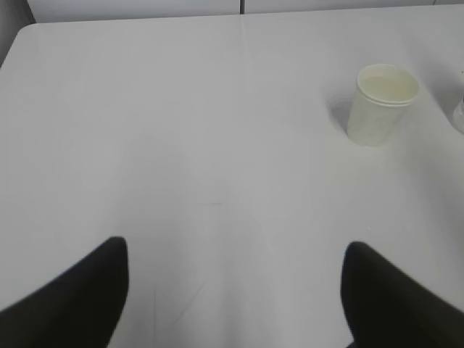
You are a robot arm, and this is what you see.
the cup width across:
2.1 inches
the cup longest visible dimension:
3.8 inches
